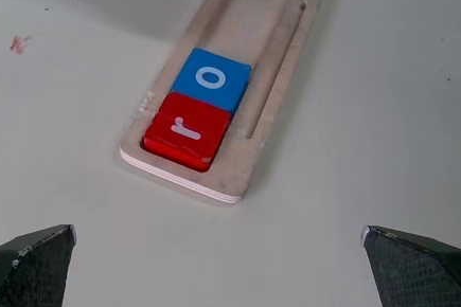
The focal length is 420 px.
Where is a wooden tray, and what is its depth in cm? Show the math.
Location: (254, 19)
Endpoints: (175, 47), (285, 93)
Apparent size = √((285 - 175)² + (93 - 47)²) = 119 px
Actual size ≈ 5.8 cm
Distance from the camera = focal length × actual size / apparent size = 420 × 5.8 / 119 = 20.5 cm
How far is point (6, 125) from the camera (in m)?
0.179
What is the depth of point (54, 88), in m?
0.191
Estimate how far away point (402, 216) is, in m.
0.185
